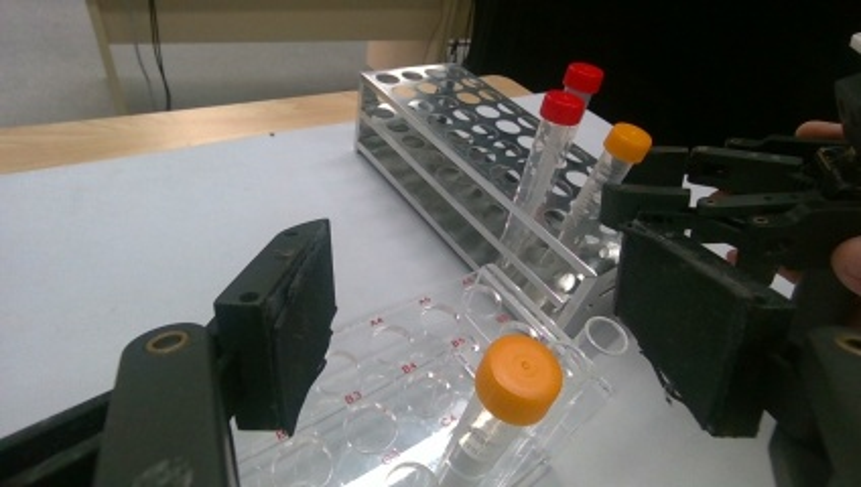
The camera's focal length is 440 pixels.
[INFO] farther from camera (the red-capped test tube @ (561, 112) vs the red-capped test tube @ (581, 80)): red-capped test tube @ (581, 80)
